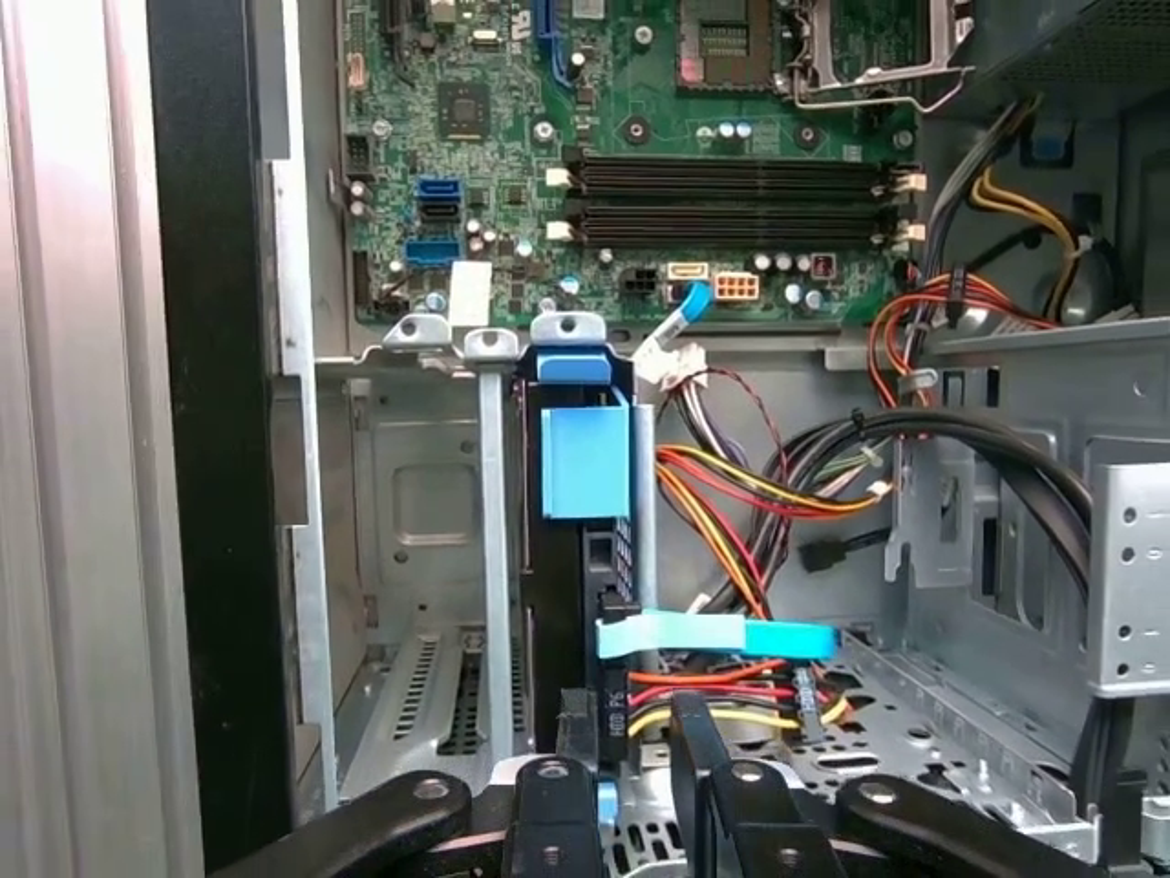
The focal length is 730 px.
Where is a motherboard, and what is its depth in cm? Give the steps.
Location: (607, 150)
Edge pixels: (346, 164), (911, 164)
Size in the image = 911 − 346 = 565 px
Real size ≈ 23.4 cm
Distance from the camera = focal length × real size ÷ size in the image = 730 × 23.4 ÷ 565 = 30.2 cm
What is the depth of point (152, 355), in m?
0.307
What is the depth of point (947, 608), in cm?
30.5
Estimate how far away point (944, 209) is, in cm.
30.9
